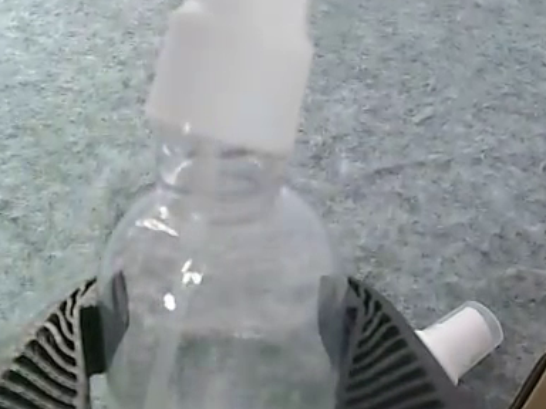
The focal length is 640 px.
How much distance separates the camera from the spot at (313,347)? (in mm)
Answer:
about 125 millimetres
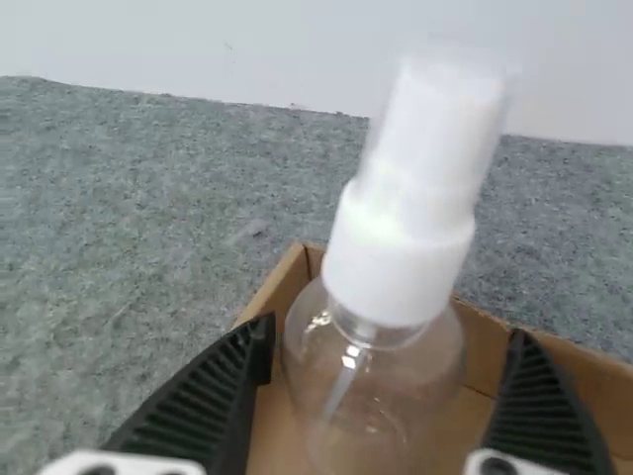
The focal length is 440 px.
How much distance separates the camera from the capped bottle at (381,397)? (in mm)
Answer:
about 124 millimetres
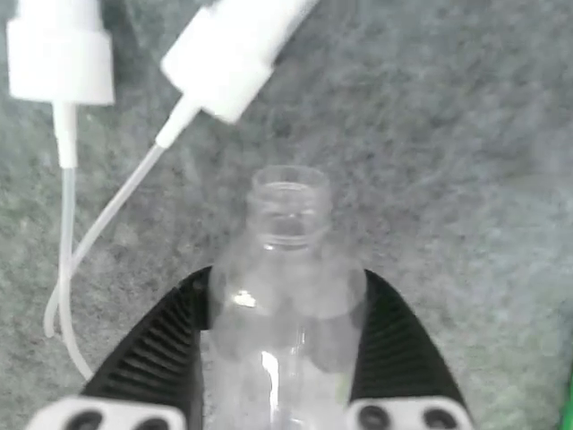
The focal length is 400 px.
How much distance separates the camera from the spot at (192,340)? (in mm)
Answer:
about 98 millimetres
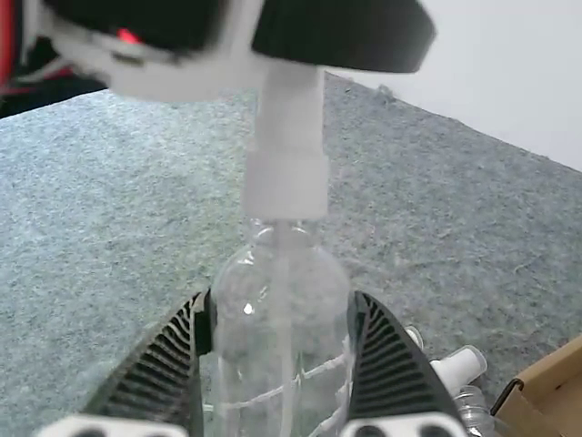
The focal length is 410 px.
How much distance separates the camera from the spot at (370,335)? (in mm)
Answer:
about 105 millimetres
